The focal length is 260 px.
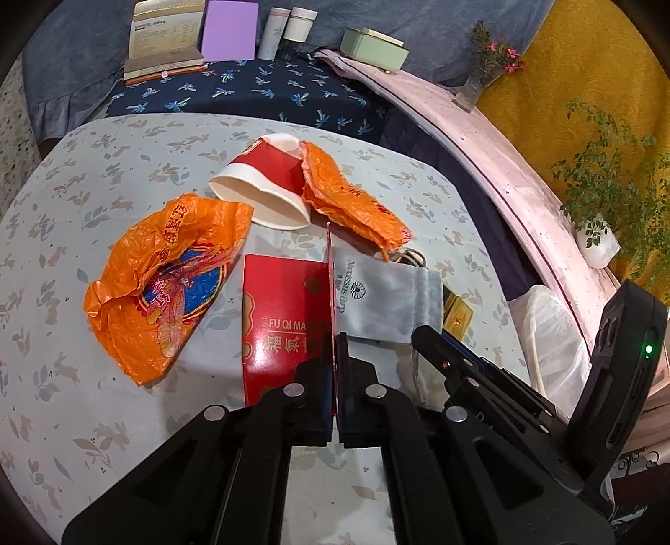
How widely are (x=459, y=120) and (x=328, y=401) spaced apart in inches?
32.00

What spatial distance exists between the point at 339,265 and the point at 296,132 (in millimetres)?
213

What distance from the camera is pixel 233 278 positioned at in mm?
176

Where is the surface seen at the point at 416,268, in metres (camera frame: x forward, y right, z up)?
(0.213, 0.068, 0.004)

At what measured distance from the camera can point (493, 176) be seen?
1.311 ft

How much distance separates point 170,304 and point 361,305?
0.14m

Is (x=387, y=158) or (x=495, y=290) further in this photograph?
(x=387, y=158)

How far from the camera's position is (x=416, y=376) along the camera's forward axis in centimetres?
18.2

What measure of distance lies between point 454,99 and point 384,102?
1.569 feet

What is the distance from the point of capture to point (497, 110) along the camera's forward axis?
2.662ft

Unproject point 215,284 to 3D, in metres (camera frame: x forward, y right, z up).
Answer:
(0.159, -0.080, -0.008)

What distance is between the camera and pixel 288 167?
0.21m

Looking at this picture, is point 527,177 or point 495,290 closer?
point 495,290

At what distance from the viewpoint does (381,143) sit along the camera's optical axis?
0.72 metres

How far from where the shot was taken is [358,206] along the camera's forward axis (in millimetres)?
197

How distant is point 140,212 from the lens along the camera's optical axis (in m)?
0.17

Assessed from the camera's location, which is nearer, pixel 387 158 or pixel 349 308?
pixel 349 308

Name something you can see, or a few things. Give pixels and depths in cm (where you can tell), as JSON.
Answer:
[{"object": "potted plant", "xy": [599, 234]}, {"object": "purple card", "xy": [228, 29]}, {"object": "green box", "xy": [372, 45]}, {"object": "red paper envelope", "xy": [280, 318], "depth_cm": 14.3}]
